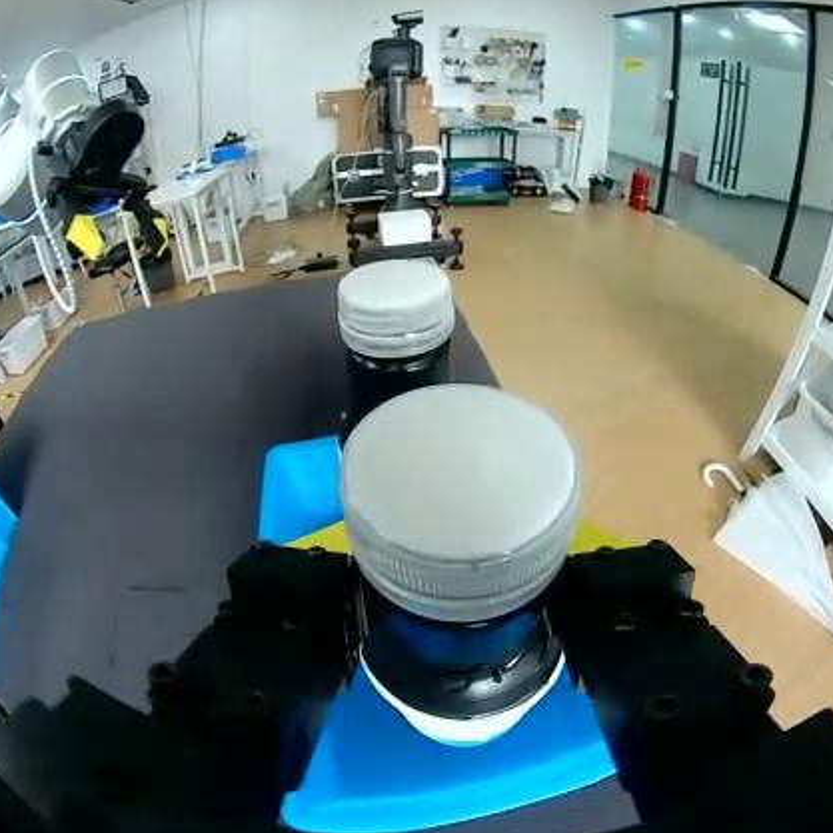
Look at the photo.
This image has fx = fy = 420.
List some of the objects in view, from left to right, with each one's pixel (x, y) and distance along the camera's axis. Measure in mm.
white table: [220, 212], 2297 mm
white plastic bin: [274, 208], 3376 mm
cardboard box: [356, 110], 3140 mm
white table: [566, 162], 4148 mm
red fire extinguisher: [640, 186], 3691 mm

